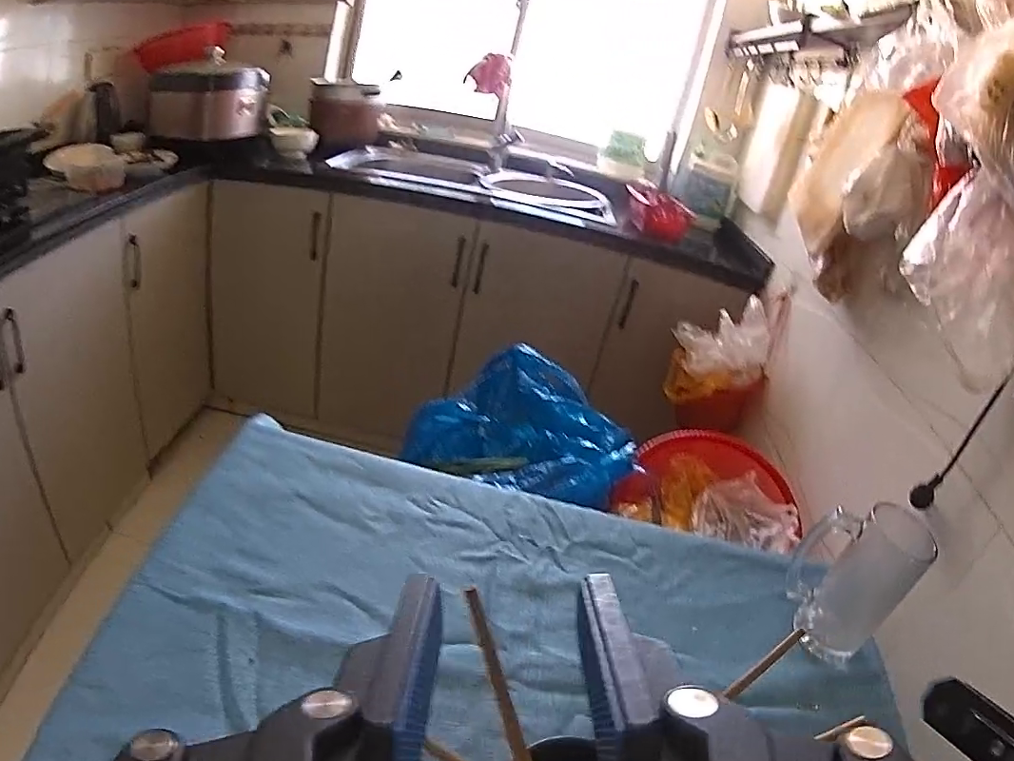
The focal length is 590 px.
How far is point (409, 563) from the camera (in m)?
0.48
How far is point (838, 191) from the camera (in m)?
0.83
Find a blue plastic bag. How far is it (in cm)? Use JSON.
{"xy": [523, 427], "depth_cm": 91.3}
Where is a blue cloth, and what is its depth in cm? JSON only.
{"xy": [285, 560], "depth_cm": 45.2}
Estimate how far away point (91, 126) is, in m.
1.12
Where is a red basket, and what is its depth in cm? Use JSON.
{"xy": [164, 49], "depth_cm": 119.2}
